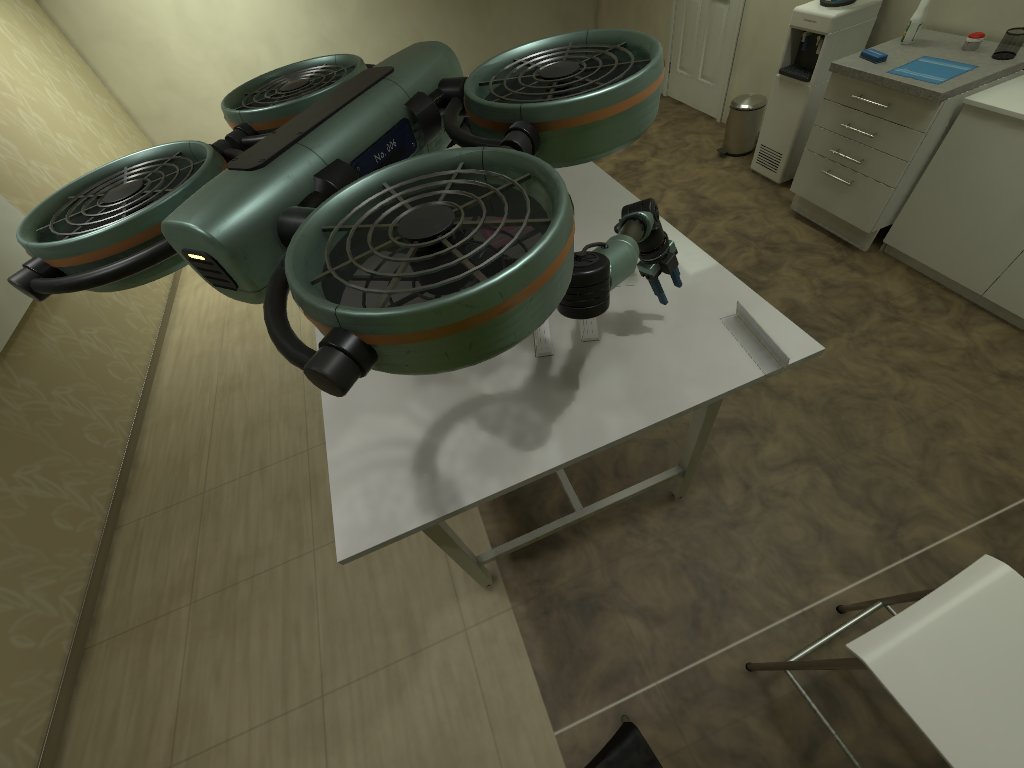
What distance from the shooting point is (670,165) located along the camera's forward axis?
11.489ft

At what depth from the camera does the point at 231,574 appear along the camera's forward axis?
2.00m

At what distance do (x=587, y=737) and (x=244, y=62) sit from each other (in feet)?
19.37

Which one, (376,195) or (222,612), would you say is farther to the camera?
(222,612)

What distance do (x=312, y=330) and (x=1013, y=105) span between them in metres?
3.87

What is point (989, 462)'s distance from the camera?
1.71 m

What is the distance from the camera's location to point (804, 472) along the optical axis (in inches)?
71.51

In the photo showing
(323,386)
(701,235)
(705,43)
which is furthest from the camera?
(705,43)

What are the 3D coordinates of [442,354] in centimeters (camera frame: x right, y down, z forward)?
(-5.1, -2.2, 30.7)

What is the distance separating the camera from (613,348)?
42.93 inches

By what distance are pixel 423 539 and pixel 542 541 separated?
555 millimetres

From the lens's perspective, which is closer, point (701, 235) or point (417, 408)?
point (417, 408)

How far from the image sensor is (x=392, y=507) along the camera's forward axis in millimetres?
928

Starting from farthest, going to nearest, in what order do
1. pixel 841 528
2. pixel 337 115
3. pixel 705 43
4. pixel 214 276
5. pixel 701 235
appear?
pixel 705 43
pixel 701 235
pixel 841 528
pixel 337 115
pixel 214 276

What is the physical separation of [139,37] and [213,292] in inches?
98.05

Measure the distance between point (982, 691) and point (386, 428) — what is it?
1.34 meters

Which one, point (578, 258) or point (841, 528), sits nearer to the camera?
point (578, 258)

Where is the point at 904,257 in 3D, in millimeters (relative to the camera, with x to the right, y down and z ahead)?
(2270, -732, 2410)

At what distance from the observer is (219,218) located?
0.39 metres

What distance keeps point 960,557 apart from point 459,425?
193.1 centimetres

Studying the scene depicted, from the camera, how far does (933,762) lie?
124.8 centimetres

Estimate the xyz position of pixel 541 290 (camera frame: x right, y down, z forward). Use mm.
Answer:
(22, -70, 311)

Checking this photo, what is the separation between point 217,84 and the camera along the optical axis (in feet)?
13.65
